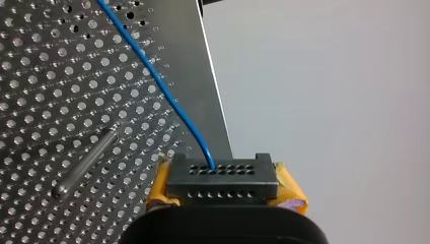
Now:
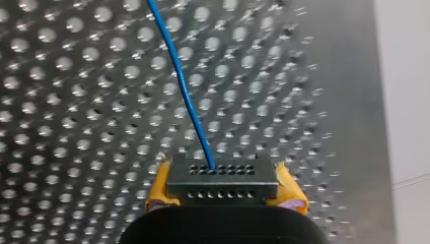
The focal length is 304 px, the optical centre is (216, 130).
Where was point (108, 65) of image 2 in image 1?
[91, 214]
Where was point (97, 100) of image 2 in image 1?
[82, 232]
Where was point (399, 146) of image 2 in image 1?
out of view
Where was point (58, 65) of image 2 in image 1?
[62, 213]
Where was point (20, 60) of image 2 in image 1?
[42, 210]
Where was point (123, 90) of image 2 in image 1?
[97, 227]
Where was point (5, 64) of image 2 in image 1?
[32, 211]
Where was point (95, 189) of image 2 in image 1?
out of view
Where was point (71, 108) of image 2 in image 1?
[65, 236]
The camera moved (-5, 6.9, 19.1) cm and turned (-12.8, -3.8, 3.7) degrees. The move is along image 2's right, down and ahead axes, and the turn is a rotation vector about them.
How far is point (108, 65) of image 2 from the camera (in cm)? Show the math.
Match in image 1: (91, 214)
Lens distortion: small
Corrected for the turn = (91, 214) rotated by (12.8, 3.8, -3.7) degrees = (121, 150)
Disparity in y = 150 - 65 = 85 px
Pixels from centre = 150 - 130 = 20 px
Depth = (focal length * move down - pixels from centre * move ahead) / disparity = (304 * 6.9 - 20 * 19.1) / 85 = (2097.6 - 382) / 85 = 1715.6 / 85 = 20.2 cm
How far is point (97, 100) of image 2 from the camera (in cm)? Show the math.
Match in image 1: (82, 232)
Lens distortion: small
Corrected for the turn = (82, 232) rotated by (12.8, 3.8, -3.7) degrees = (116, 166)
Disparity in y = 166 - 100 = 66 px
Pixels from centre = 166 - 130 = 36 px
Depth = (focal length * move down - pixels from centre * move ahead) / disparity = (304 * 6.9 - 36 * 19.1) / 66 = (2097.6 - 687.6) / 66 = 1410 / 66 = 21.4 cm
